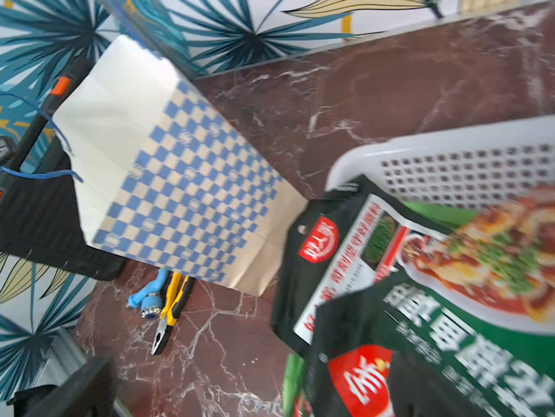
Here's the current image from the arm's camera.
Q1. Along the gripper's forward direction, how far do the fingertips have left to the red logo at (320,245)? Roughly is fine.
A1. Something like 18 cm.

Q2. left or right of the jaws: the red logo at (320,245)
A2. Right, as far as I can tell.

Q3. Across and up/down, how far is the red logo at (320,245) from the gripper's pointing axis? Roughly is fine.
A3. The gripper should go 7 cm to the right and 8 cm down.

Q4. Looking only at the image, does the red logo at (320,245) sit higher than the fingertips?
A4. Yes.

